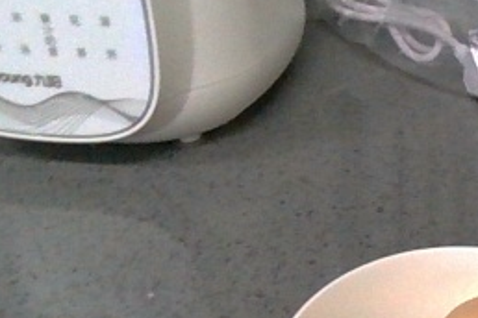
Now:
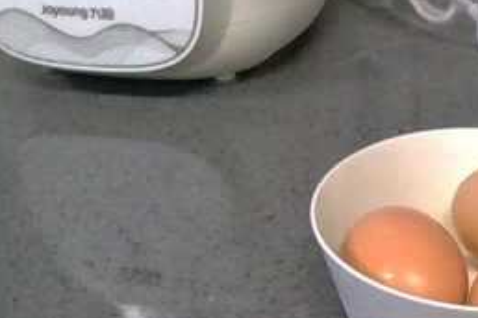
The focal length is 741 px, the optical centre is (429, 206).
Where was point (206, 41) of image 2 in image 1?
[165, 109]
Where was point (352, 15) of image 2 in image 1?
[331, 48]
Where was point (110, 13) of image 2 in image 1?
[56, 81]
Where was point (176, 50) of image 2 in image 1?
[132, 120]
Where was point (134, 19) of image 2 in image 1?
[83, 87]
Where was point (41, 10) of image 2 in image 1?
out of view
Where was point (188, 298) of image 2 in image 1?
out of view
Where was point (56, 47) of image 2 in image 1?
out of view
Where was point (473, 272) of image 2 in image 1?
out of view
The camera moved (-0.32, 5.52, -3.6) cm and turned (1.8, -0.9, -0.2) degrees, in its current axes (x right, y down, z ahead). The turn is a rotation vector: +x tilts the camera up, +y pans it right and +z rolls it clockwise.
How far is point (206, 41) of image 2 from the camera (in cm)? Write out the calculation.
Same point in image 1: (165, 109)
Lens distortion: small
With the camera's turn undone = (165, 109) rotated by (-1.8, 0.9, 0.2) degrees = (179, 132)
Parallax in y = 132 − 41 = 91 px
Pixels from centre = 132 − 206 = -74 px
Depth = (focal length × move down − pixels from centre × move ahead) ÷ parallax = (741 × 5.52 − (-74) × (-3.6)) ÷ 91 = (4090.32 − 266.4) ÷ 91 = 3823.92 ÷ 91 = 42.0 cm
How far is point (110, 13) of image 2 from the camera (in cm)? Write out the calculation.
Same point in image 1: (56, 81)
Lens distortion: small
With the camera's turn undone = (56, 81) rotated by (-1.8, 0.9, 0.2) degrees = (73, 104)
Parallax in y = 104 − 13 = 91 px
Pixels from centre = 104 − 206 = -102 px
Depth = (focal length × move down − pixels from centre × move ahead) ÷ parallax = (741 × 5.52 − (-102) × (-3.6)) ÷ 91 = (4090.32 − 367.2) ÷ 91 = 3723.12 ÷ 91 = 40.9 cm
